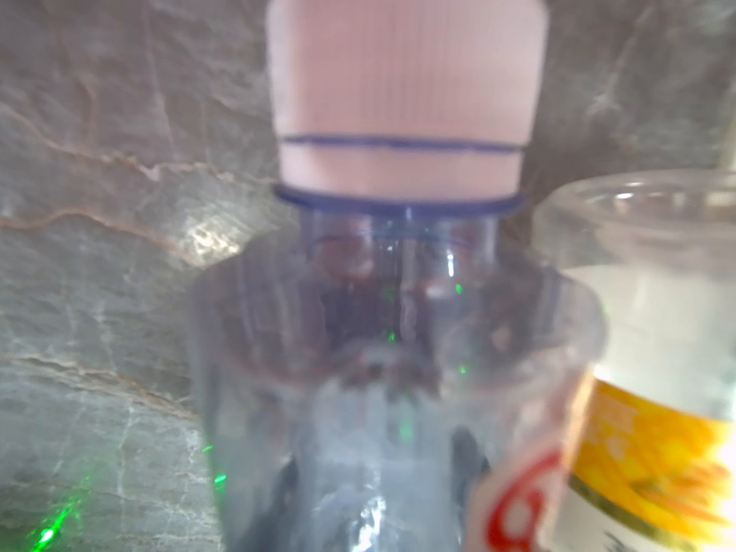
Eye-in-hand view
point <201, 273> depth estimate:
8 centimetres
the yellow-labelled bottle at <692, 430> camera depth:
4 centimetres
point <658, 96> vs point <25, 447> nearer:
point <658, 96>
dist point <167, 351> to the yellow-labelled bottle at <692, 430>:
11 centimetres
point <572, 477> observed depth:
6 centimetres
point <315, 495> depth from viewpoint:
8 centimetres
Euclidean point <572, 477>–point <658, 96>:
9 centimetres
point <167, 351> distance from lens:
9 centimetres
